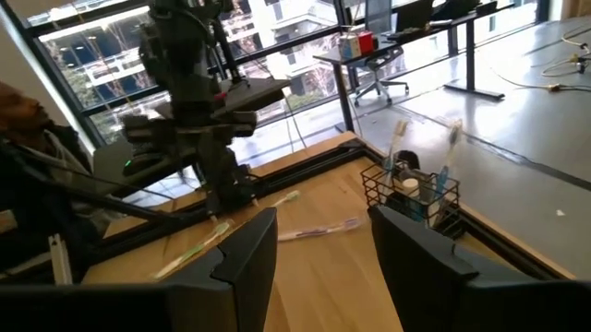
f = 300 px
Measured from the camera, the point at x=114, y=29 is 324.2 cm away.
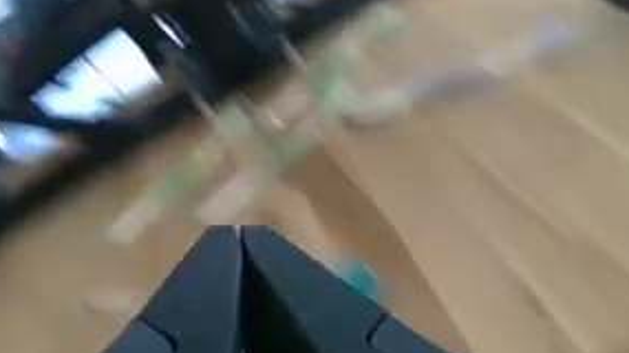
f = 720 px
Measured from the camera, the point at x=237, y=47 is 74.6 cm away.
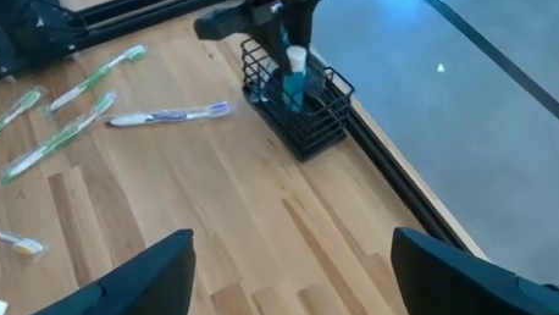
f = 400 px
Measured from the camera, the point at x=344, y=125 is 56.9 cm away.
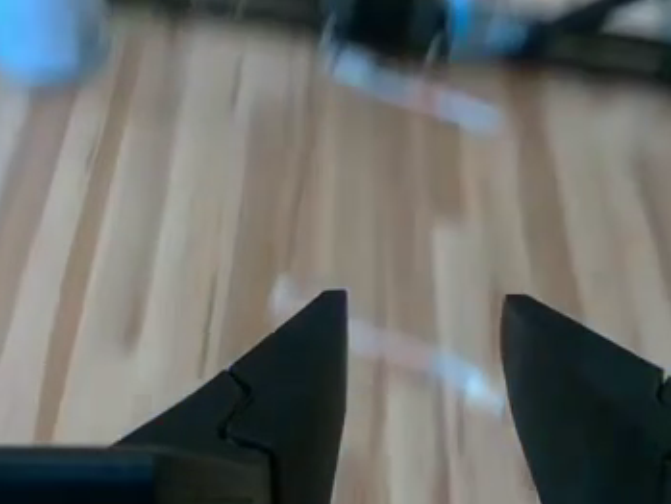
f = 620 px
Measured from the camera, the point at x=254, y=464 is 5.5 cm away.
